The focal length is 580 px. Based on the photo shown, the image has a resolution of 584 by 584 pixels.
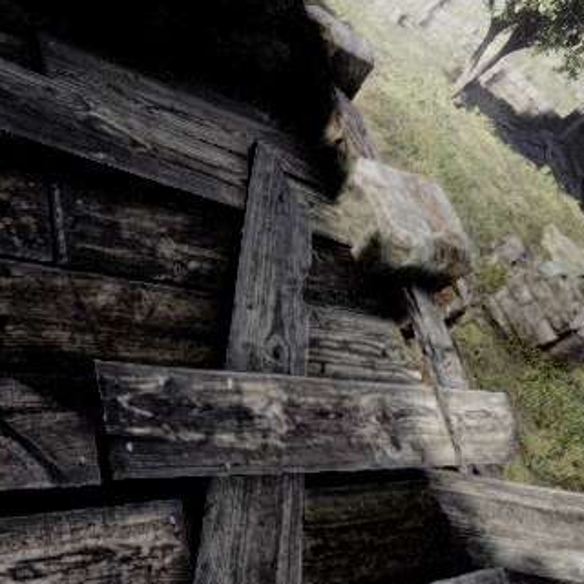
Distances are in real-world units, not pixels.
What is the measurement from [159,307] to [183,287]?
17cm

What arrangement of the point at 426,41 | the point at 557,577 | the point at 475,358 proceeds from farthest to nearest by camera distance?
the point at 426,41 > the point at 475,358 > the point at 557,577

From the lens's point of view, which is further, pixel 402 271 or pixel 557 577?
pixel 402 271

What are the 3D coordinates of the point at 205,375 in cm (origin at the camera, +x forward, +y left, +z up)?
(190, 29, -28)

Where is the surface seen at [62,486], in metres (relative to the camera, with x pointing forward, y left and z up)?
(1.36, 0.57, -0.49)

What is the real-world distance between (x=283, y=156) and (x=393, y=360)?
124 centimetres

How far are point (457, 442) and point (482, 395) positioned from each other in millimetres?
490

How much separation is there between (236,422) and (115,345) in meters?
0.47

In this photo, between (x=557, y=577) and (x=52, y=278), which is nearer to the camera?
(x=52, y=278)

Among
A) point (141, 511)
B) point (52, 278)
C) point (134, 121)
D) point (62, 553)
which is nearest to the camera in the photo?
point (62, 553)

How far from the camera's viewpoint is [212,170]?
104 inches

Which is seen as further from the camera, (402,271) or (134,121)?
(402,271)

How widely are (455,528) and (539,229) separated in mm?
19984

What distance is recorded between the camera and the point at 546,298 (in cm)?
1227

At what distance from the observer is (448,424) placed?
2.87m

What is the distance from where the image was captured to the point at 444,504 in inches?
102

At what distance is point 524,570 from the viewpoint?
2.60m

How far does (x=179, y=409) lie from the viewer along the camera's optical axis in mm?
1773

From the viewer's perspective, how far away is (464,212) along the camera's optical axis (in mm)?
13690

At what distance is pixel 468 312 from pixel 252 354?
34.9 ft

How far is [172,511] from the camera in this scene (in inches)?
64.5

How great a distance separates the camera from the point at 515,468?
9.21 metres

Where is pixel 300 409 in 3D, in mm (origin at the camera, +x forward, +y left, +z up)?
(2143, -17, -432)
